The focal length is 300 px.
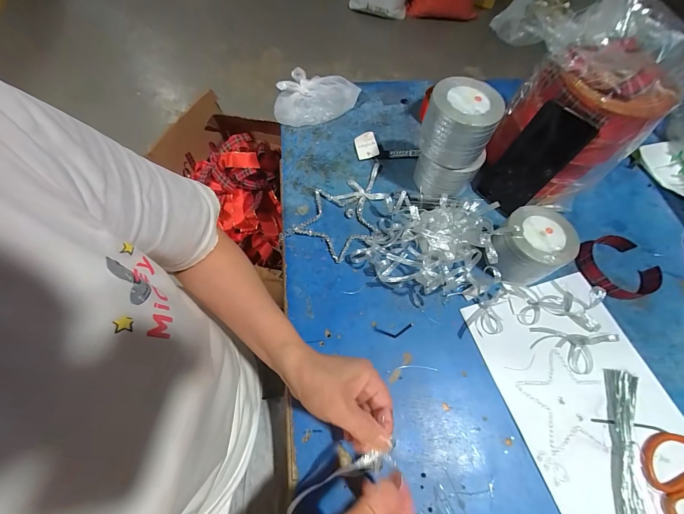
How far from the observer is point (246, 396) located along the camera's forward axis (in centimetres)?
39.8

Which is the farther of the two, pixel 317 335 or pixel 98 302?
pixel 317 335

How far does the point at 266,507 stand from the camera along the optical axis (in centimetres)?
37.5

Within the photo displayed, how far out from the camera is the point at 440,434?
357 mm

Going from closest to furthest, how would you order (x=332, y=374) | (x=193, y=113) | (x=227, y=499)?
1. (x=332, y=374)
2. (x=227, y=499)
3. (x=193, y=113)

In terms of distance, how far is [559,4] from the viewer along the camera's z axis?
375 millimetres

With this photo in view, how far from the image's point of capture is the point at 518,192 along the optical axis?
0.558m

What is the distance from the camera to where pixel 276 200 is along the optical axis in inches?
32.99

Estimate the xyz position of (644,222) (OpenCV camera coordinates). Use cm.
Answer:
(50.9, -5.8, 50.1)

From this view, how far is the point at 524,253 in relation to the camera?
0.384 metres

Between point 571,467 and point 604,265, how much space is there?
0.965ft

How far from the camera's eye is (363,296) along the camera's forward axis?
42.8cm

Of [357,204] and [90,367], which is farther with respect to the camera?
[357,204]

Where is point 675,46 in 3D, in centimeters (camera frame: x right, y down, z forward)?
(43.7, -27.5, 39.0)

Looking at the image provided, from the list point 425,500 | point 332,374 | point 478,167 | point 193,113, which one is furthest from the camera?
point 193,113

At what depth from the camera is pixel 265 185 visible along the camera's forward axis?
81.3 centimetres

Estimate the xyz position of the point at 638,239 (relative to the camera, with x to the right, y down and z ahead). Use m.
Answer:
(0.484, -0.029, 0.486)

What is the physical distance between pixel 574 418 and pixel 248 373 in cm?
42.1

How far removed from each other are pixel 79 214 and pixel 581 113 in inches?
21.40

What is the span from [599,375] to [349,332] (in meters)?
0.328

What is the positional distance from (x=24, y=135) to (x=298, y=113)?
0.459 meters

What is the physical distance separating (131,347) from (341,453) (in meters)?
0.260

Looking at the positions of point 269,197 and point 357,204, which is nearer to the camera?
point 357,204
